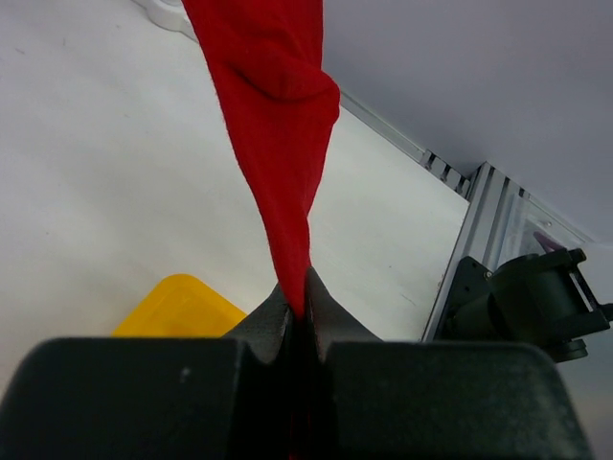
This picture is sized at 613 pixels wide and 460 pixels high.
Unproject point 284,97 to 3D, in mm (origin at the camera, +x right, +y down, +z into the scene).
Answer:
(-8, -45, 127)

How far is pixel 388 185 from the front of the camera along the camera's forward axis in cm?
49.3

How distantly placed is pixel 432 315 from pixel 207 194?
27.6 cm

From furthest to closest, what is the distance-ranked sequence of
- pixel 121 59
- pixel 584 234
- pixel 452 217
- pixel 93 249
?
1. pixel 584 234
2. pixel 452 217
3. pixel 121 59
4. pixel 93 249

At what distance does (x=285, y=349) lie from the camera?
0.238 feet

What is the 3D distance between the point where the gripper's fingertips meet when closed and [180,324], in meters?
0.188

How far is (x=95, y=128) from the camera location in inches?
14.59

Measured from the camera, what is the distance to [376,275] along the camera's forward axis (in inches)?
16.34

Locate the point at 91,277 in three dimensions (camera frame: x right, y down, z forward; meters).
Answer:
(-0.176, 0.037, 0.304)

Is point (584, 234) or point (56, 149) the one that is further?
point (584, 234)

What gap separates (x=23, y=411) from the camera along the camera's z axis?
0.099 ft

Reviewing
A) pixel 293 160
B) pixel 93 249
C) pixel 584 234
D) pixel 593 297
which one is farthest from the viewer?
pixel 584 234

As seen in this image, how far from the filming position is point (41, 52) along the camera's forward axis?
1.283 feet

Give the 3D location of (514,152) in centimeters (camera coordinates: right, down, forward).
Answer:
(32.3, -12.3, 58.1)

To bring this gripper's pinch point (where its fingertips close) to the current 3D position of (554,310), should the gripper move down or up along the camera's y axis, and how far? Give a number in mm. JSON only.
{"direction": "down", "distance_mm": 42}

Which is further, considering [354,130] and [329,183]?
[354,130]

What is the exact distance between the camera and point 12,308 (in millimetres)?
273

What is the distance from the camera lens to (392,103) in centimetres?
61.4

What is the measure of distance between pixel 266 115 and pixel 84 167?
30.1 cm

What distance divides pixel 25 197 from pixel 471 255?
486 mm

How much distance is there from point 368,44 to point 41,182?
0.476 metres

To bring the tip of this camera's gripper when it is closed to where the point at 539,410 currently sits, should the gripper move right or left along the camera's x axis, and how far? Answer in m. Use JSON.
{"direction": "right", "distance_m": 0.022}

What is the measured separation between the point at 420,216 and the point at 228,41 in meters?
0.417

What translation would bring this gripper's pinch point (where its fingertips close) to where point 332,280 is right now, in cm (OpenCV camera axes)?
(3.0, 3.2, 24.1)

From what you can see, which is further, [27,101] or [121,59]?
[121,59]

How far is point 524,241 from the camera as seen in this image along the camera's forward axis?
53.8 cm

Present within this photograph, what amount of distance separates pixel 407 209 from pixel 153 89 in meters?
0.337
